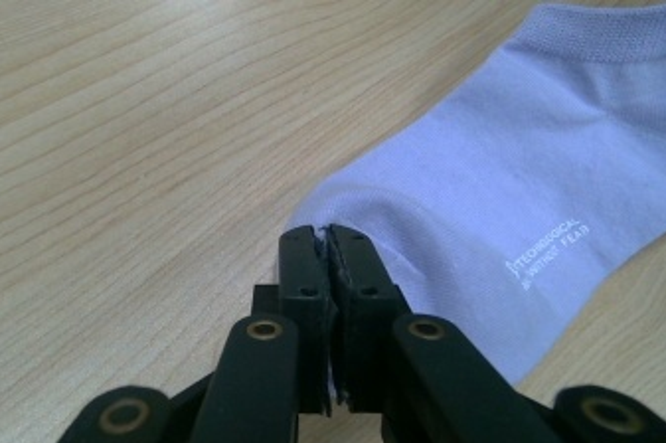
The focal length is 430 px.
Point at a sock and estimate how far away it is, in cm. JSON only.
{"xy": [508, 200], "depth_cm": 14.9}
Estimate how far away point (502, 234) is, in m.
0.140
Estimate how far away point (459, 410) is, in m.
0.054
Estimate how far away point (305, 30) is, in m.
0.181
